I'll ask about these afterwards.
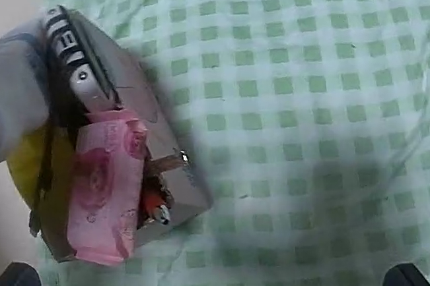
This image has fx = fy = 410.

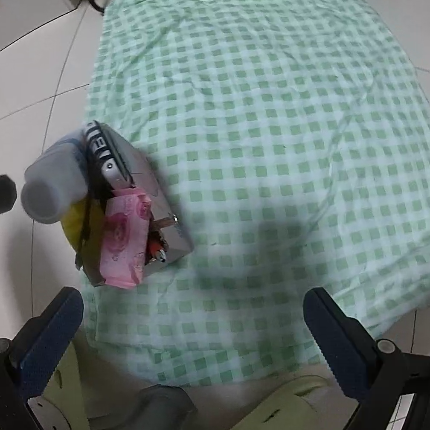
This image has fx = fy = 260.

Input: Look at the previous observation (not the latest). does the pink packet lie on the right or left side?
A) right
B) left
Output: B
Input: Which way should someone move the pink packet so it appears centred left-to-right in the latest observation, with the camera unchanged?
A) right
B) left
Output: A
